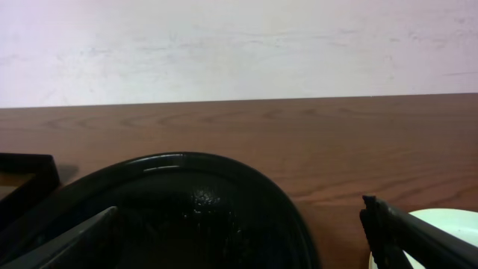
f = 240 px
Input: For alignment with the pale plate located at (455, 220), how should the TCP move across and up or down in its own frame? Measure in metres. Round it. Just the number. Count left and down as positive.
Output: (-0.23, 0.12)
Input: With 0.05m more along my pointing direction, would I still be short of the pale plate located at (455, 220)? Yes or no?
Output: Yes.
